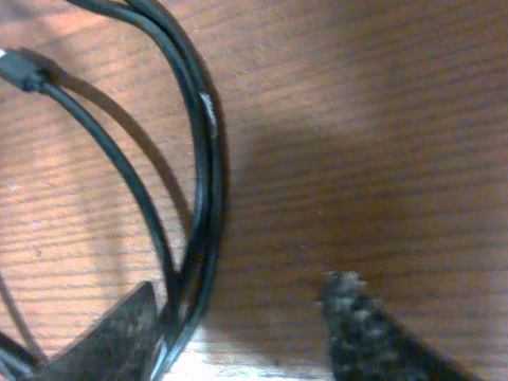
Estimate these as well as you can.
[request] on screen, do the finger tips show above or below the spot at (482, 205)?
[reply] Below.
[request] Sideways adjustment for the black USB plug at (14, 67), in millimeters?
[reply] 81 millimeters left.
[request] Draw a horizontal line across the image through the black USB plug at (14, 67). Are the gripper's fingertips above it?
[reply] No.
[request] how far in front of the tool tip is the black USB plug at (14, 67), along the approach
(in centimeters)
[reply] Approximately 6.0 centimeters.
